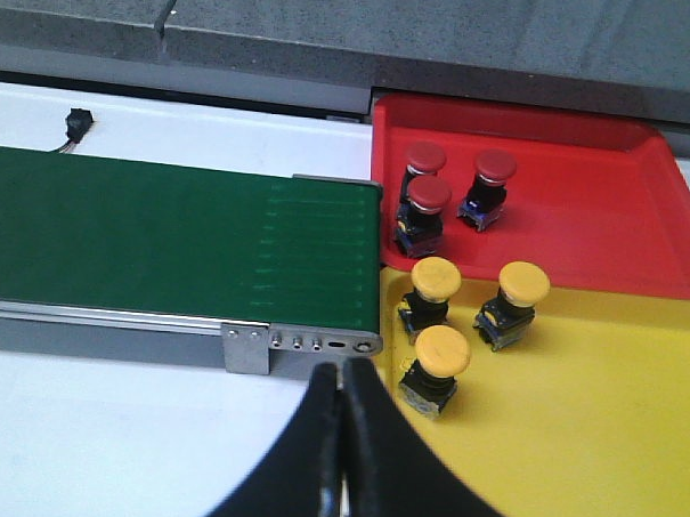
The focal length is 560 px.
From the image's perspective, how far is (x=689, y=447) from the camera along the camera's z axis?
17.08 inches

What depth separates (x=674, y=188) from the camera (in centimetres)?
58.1

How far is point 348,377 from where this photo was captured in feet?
0.338

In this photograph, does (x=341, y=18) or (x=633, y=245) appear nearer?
(x=633, y=245)

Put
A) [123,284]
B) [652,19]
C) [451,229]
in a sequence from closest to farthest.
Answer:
[123,284] → [451,229] → [652,19]

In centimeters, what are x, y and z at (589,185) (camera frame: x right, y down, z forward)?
(26.5, -7.9, 61.5)

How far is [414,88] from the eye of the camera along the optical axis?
60.0 cm

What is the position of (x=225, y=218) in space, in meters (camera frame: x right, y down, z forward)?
(-0.095, -0.032, 0.446)

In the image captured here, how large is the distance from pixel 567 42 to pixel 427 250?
29.9cm

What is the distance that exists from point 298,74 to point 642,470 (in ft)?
1.557

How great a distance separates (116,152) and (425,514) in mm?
589

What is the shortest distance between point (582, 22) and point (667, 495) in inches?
19.97

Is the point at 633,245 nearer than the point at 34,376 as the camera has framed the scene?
No

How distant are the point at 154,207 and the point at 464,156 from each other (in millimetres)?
345

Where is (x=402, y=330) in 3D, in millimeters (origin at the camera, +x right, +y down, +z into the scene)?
(48, 61, 477)

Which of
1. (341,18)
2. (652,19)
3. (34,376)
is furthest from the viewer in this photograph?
(652,19)

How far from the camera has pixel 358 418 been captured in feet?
0.292

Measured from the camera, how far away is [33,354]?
1.422 ft

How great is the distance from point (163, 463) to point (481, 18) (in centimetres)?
55.5

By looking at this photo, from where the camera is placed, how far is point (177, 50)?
22.91 inches

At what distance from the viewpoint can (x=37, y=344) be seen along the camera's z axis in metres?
0.439

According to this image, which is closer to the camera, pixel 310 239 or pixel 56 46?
pixel 310 239

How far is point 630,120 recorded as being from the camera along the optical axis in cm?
62.7
